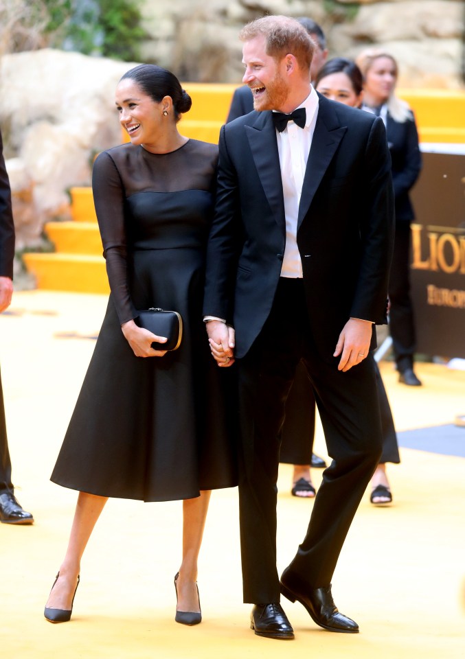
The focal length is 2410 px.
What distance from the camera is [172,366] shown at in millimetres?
7492

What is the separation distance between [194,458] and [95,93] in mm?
21378

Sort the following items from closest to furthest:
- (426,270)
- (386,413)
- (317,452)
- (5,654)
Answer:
(5,654) < (386,413) < (317,452) < (426,270)

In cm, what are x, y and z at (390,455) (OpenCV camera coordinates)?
(70, 56, 1069)

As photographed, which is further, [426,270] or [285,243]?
[426,270]

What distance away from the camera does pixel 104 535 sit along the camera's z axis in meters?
9.66

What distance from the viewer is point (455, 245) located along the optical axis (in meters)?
16.8

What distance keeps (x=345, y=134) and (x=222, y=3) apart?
1114 inches

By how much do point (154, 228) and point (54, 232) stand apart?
64.6 feet

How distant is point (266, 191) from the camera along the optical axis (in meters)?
7.18

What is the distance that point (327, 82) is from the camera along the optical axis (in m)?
10.7

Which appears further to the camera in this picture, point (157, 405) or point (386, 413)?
point (386, 413)

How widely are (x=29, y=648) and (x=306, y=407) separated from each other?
370 centimetres

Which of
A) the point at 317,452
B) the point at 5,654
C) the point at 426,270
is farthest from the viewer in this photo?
the point at 426,270

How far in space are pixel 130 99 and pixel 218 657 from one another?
175cm

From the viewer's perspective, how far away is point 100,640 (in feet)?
23.8

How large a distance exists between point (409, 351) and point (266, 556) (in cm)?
936

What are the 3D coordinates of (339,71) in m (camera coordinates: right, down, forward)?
(0.48, -1.15, 10.70)

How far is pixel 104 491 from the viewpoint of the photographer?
746 centimetres

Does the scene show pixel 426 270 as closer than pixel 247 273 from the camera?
No

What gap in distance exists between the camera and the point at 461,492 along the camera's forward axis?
11266mm

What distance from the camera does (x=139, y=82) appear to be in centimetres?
746

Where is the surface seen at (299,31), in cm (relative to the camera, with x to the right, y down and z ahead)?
(20, -89, 718)
